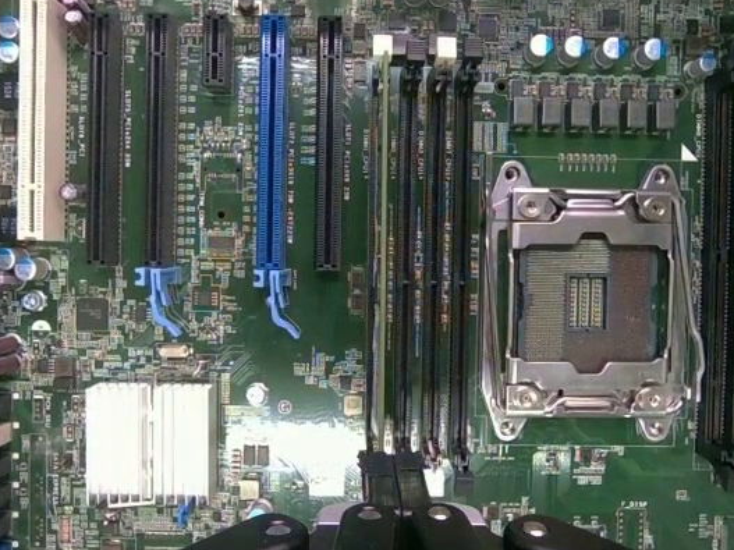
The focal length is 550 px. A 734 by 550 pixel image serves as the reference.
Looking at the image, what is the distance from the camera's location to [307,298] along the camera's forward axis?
0.668ft

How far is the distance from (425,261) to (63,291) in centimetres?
13.5

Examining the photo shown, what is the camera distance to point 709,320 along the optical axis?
20.1cm

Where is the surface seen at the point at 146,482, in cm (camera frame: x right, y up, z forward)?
(-7.8, -7.4, 19.5)

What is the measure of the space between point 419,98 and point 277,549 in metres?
0.161

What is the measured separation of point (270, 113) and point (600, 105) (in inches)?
4.74

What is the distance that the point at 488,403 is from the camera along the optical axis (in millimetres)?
204

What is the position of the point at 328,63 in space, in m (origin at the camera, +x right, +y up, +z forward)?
(-0.014, 0.077, 0.198)

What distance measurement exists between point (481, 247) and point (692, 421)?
0.104 metres

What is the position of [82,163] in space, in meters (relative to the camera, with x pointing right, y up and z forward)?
(-0.105, 0.041, 0.201)

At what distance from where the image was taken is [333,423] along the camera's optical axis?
0.672 ft

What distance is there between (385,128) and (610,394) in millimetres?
128

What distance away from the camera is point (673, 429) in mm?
206

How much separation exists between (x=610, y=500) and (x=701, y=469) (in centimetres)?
3.6

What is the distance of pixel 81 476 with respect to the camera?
0.671ft

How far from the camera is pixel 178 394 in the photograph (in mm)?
196

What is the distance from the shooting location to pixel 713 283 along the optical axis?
20.1cm

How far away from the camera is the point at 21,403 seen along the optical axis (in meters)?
0.203
